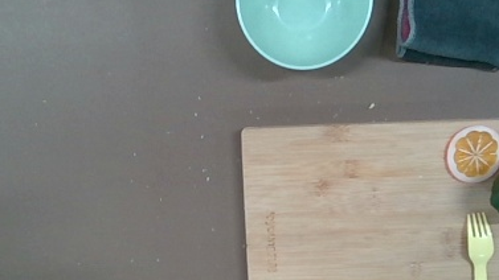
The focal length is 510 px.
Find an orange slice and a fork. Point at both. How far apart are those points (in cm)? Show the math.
Orange slice: pixel (475, 147), depth ≈ 50.7 cm
Fork: pixel (482, 248), depth ≈ 52.5 cm
Difference in the image plane ≈ 10.4 cm
Depth difference = 52.5 - 50.7 = 1.8 cm
Total distance = sqrt(difference in the image plane^2 + depth difference^2) = sqrt(10.4^2 + 1.8^2) = 10.6 cm
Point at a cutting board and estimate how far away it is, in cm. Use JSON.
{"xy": [355, 206], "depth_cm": 53.1}
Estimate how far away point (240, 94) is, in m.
0.521
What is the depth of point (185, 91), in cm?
52.3
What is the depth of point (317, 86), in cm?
51.6
